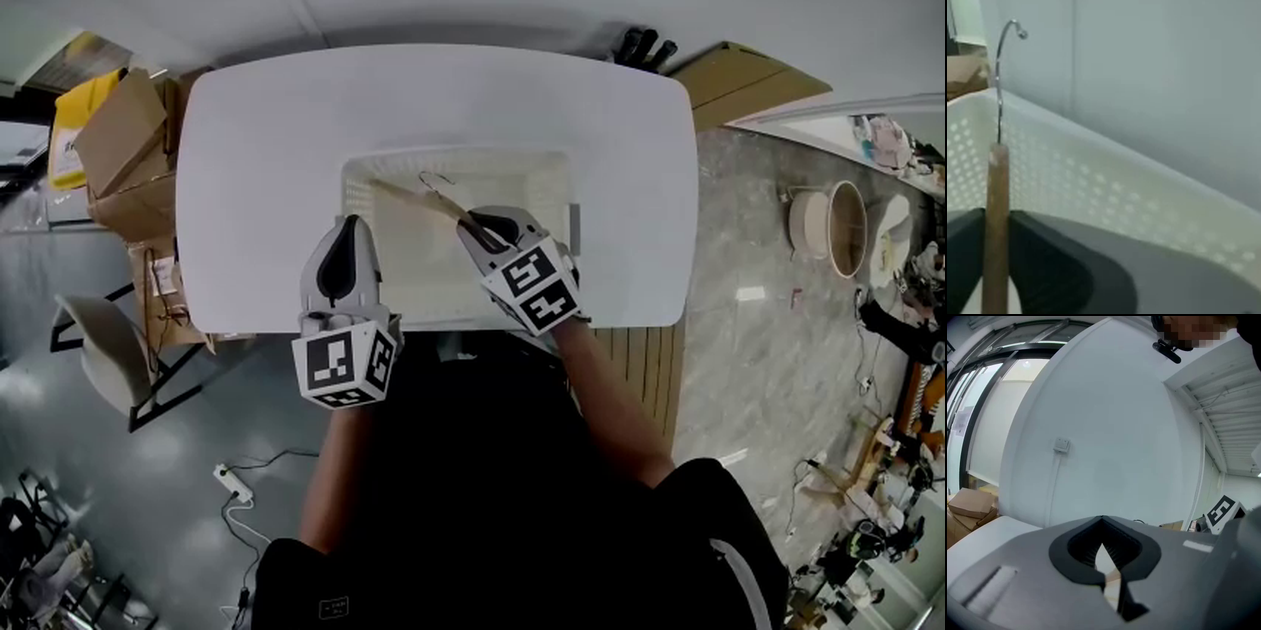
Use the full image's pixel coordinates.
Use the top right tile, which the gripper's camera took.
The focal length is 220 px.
What's the front-to-back distance from the container at <1115, 180> to the surface at <1139, 105>, relative to the camera? Write numbers in words.
Four hundred one millimetres
Please tell me the depth of the surface at <1093, 33> as seen from the camera. Write numbers in words.
Five hundred thirty-five millimetres
How far from the camera would you say the surface at <1136, 198> is? Write numbers in words.
One hundred ninety-eight millimetres
